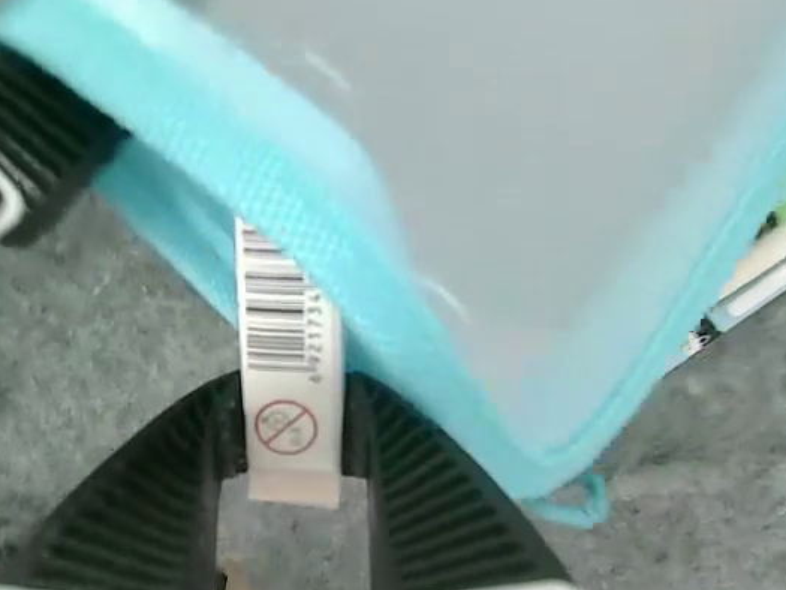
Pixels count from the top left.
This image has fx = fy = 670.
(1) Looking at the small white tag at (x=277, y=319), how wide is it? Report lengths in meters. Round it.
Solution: 0.02m
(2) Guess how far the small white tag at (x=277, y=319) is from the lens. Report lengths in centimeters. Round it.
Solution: 11cm
